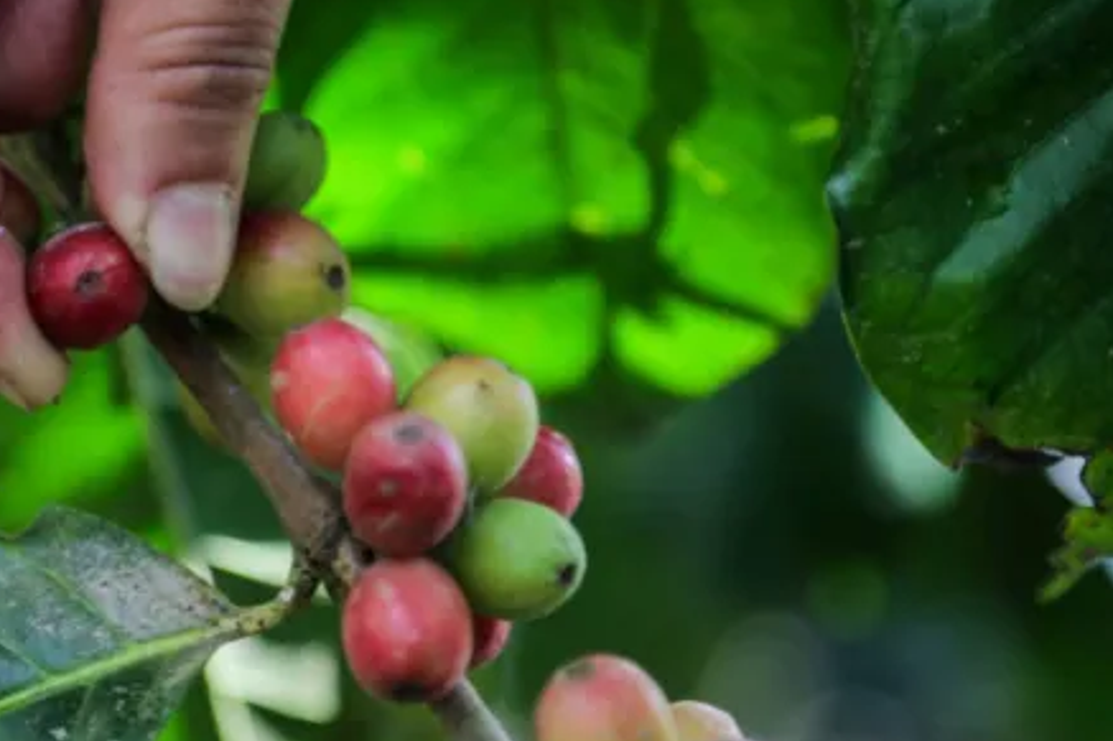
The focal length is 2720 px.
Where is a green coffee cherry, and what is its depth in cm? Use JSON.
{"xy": [518, 558], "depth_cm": 28.2}
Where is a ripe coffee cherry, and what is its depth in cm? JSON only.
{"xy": [329, 388], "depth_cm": 28.6}
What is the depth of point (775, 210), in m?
0.426
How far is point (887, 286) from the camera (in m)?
0.278
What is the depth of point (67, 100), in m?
0.323
